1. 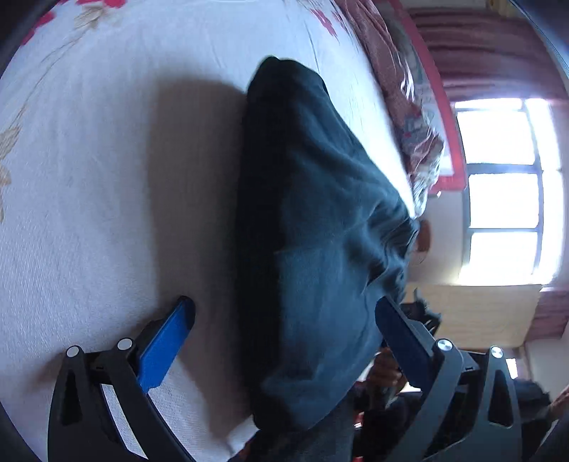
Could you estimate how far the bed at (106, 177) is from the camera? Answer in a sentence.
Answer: The distance from the camera to the bed at (106, 177) is 2.7 inches.
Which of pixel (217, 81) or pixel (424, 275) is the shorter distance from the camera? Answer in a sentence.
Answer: Of pixel (217, 81) and pixel (424, 275), the camera is closer to pixel (217, 81).
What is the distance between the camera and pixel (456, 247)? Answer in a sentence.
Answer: Measured from the camera, pixel (456, 247) is 67.4 inches away.
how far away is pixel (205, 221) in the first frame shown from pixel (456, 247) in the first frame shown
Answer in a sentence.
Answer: The estimated distance from pixel (205, 221) in the first frame shown to pixel (456, 247) in the first frame shown is 94.0 inches.
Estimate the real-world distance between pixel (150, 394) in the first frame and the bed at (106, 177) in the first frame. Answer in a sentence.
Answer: The distance separating pixel (150, 394) in the first frame and the bed at (106, 177) in the first frame is roughly 4.3 inches.
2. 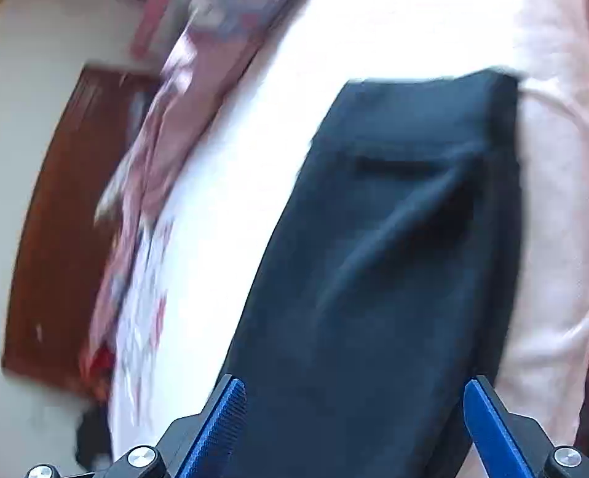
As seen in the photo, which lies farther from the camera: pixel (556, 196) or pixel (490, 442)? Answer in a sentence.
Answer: Depth comparison of pixel (556, 196) and pixel (490, 442): the farther is pixel (556, 196).
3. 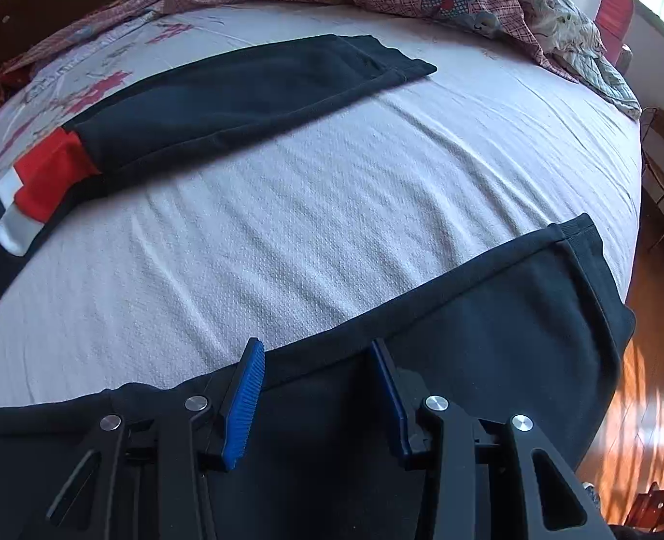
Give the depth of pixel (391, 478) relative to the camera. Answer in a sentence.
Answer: Along the camera's viewing axis, pixel (391, 478) is 3.8 inches out.
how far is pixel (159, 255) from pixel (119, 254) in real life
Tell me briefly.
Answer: Straight-line distance, pixel (119, 254) to pixel (159, 255): 1.2 inches.
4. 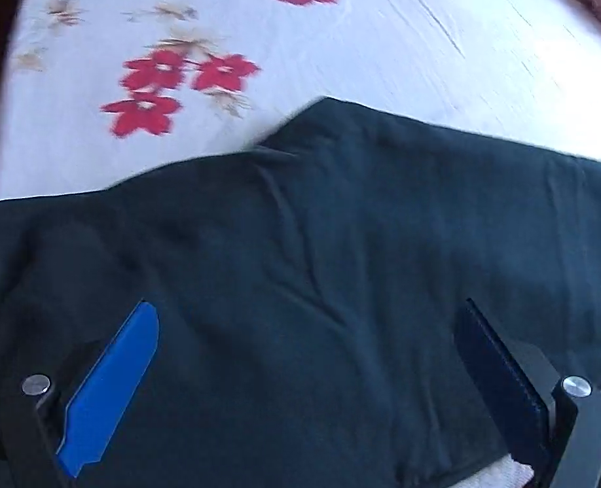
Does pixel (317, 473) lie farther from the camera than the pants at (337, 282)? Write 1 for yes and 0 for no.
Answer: 0
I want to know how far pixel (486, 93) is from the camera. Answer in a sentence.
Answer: Pixel (486, 93) has a depth from the camera of 14.9 inches.
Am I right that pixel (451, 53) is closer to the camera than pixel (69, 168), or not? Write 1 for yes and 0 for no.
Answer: 0
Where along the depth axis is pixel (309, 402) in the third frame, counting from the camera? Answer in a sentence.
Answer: From the lens, pixel (309, 402) in the third frame is about 4.4 inches away.
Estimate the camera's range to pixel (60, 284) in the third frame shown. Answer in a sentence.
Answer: From where the picture was taken, pixel (60, 284) in the third frame shown is about 5.2 inches away.
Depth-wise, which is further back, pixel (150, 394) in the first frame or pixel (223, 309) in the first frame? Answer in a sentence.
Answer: Depth comparison of pixel (150, 394) in the first frame and pixel (223, 309) in the first frame: the farther is pixel (223, 309) in the first frame.
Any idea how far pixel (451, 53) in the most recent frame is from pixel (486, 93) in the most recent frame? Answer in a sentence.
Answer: The vector from pixel (451, 53) in the most recent frame to pixel (486, 93) in the most recent frame has a length of 2.5 inches.
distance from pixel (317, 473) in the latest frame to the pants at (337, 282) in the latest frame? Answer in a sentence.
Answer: Between pixel (317, 473) in the latest frame and the pants at (337, 282) in the latest frame, the distance is 4.4 inches.
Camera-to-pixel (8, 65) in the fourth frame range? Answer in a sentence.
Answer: Pixel (8, 65) in the fourth frame has a depth from the camera of 10.5 inches.
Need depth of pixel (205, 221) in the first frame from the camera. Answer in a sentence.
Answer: The z-distance from the camera to pixel (205, 221) in the first frame is 4.5 inches.
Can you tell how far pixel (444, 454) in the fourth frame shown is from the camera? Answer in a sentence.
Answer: The range from the camera to pixel (444, 454) in the fourth frame shown is 8.7 inches.
